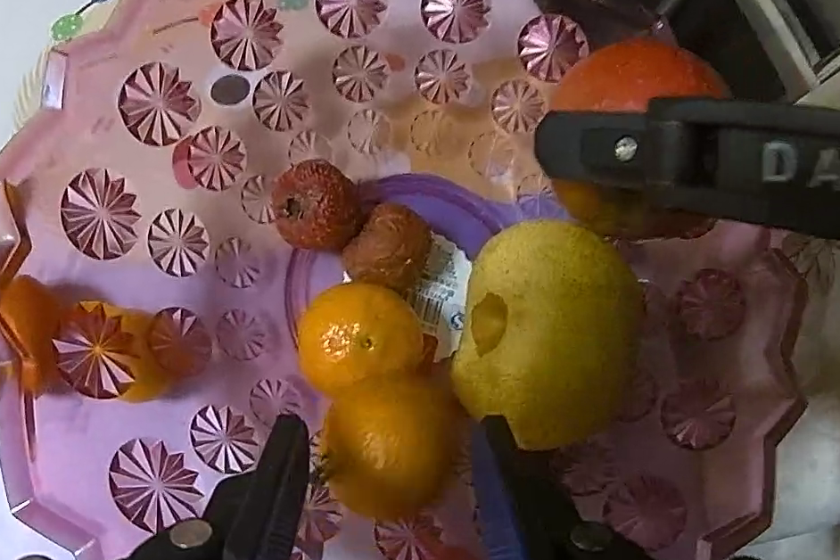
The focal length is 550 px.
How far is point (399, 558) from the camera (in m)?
0.16
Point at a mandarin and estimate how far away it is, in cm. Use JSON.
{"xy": [387, 448], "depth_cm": 15.2}
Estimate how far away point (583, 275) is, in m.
0.15
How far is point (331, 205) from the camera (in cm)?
18.3
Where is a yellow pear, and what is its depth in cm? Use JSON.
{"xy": [547, 333], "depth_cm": 14.8}
